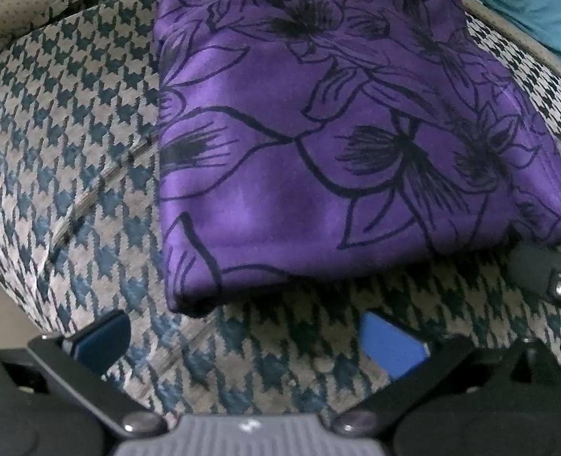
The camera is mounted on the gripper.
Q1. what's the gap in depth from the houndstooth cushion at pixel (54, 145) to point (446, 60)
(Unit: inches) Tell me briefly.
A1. Approximately 1.3 in.

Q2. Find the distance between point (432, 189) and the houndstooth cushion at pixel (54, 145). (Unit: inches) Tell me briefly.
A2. About 8.5 in apart.

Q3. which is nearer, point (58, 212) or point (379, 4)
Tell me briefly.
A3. That would be point (58, 212).

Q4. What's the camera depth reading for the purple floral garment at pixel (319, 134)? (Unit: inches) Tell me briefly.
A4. It's about 6.3 in away.

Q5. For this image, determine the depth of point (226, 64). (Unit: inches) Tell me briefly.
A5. Roughly 6.6 in.

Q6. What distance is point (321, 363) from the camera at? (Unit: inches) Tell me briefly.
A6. It's about 6.1 in away.

